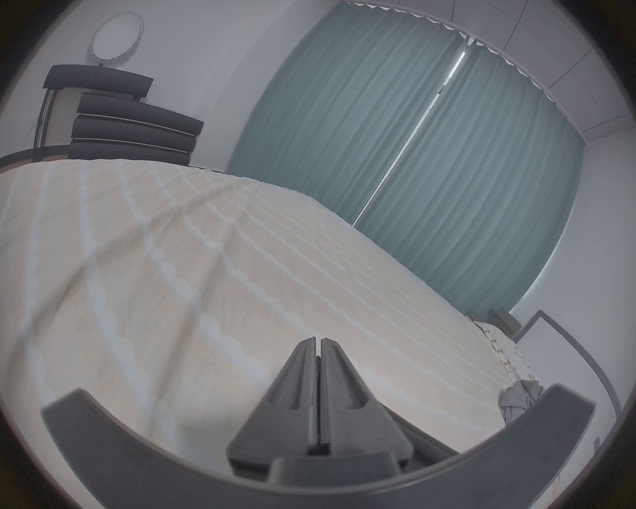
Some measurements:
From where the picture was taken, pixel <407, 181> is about 118.9 cm away.
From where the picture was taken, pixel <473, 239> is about 107.8 cm away.
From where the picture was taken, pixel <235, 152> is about 172.0 cm away.
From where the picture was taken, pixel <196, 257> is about 18.0 cm away.
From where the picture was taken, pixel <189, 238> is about 19.5 cm away.
